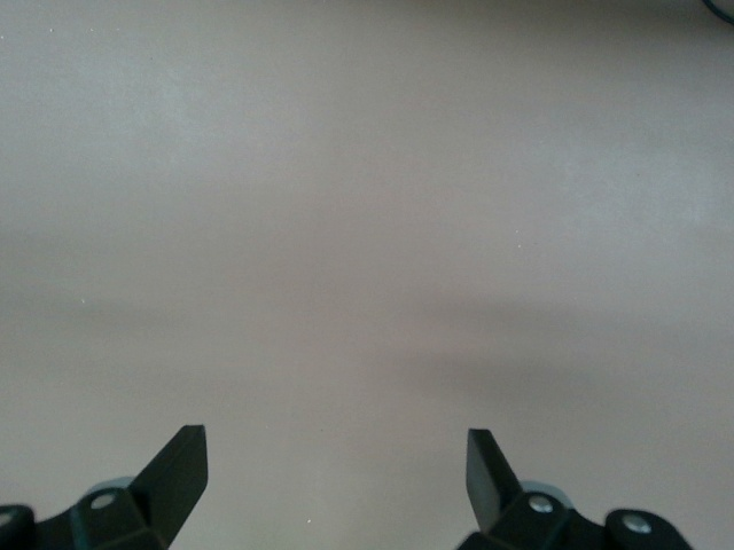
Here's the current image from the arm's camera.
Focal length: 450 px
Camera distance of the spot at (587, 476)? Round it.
~62cm
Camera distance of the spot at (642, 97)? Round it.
~53cm
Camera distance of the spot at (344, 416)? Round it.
~60cm
